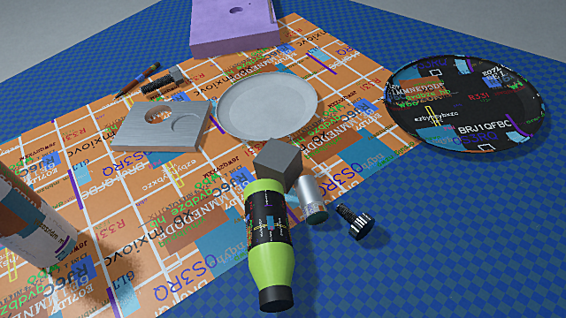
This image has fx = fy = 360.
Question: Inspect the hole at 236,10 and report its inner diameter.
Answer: 2.6 cm

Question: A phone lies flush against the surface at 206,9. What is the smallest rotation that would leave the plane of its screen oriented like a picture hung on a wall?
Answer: 90°

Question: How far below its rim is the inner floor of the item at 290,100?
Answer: 1.0 cm

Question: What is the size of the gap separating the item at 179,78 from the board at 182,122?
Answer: 1.6 cm

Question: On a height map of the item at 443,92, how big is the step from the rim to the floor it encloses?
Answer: 1.1 cm

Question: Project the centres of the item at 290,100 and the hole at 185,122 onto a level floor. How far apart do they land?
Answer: 11.6 cm

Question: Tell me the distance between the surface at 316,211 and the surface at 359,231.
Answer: 4.7 cm

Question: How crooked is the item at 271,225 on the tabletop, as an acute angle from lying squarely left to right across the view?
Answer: 83°

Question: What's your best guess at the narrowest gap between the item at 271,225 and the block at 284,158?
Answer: 0.6 cm

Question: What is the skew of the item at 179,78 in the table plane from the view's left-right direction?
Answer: 34°

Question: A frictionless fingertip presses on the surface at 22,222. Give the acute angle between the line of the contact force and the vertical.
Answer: 90°

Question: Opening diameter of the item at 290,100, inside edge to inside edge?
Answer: 14.2 cm

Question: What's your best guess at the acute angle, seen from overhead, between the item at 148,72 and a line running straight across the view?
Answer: 59°

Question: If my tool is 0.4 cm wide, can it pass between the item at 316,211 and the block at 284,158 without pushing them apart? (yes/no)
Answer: Yes

